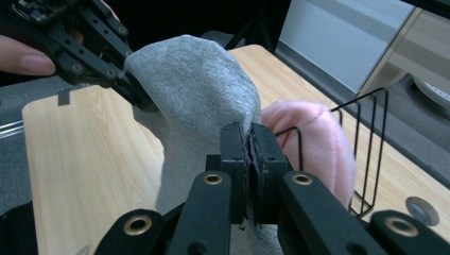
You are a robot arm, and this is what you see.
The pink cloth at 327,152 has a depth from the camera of 21.6 cm.
